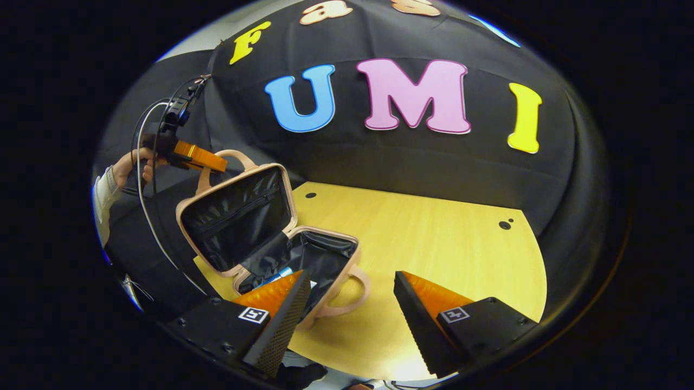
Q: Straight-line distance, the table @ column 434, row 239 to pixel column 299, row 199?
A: 0.649 m
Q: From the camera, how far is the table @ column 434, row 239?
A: 0.504 m
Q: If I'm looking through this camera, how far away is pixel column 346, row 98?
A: 0.547 m
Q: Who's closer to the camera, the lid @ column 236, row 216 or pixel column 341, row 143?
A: the lid @ column 236, row 216
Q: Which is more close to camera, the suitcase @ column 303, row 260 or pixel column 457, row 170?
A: the suitcase @ column 303, row 260
